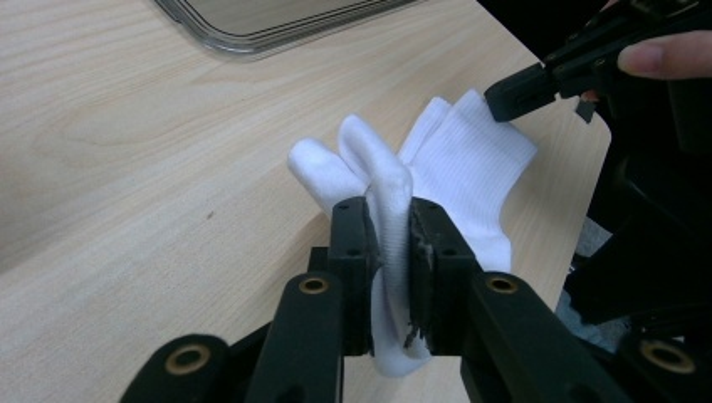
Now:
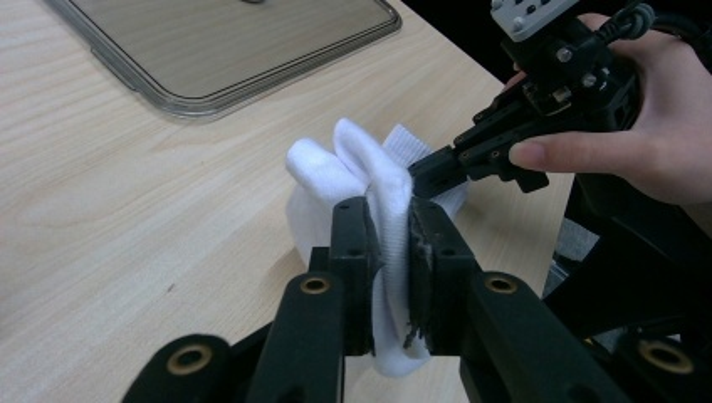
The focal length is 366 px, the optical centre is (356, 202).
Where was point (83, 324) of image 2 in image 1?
[126, 239]
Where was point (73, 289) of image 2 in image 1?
[116, 205]
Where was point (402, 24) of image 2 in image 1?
out of view
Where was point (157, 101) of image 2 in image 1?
[199, 34]
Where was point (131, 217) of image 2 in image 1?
[173, 143]
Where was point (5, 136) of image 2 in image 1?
[52, 52]
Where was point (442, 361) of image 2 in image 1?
hidden
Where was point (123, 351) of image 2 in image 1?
[164, 269]
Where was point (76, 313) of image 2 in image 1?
[120, 228]
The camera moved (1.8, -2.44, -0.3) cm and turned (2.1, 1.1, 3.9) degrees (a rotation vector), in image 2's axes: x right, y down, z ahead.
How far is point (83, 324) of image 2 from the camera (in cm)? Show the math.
Match in image 1: (126, 239)
Lens distortion: small
With the camera's turn undone = (126, 239) rotated by (-2.1, -1.1, -3.9) degrees = (118, 269)
Parallax in y = 269 - 324 = -55 px
Pixels from centre = 269 - 202 = 67 px
Depth = (focal length * move down - pixels from centre * move ahead) / parallax = (366 * (-2.44) - 67 * (-0.3)) / (-55) = (-893.04 - (-20.1)) / (-55) = -872.94 / (-55) = 15.9 cm
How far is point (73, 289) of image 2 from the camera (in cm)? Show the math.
Match in image 1: (116, 205)
Lens distortion: small
With the camera's turn undone = (116, 205) rotated by (-2.1, -1.1, -3.9) degrees = (107, 235)
Parallax in y = 235 - 289 = -54 px
Pixels from centre = 235 - 202 = 33 px
Depth = (focal length * move down - pixels from centre * move ahead) / parallax = (366 * (-2.44) - 33 * (-0.3)) / (-54) = (-893.04 - (-9.9)) / (-54) = -883.14 / (-54) = 16.4 cm
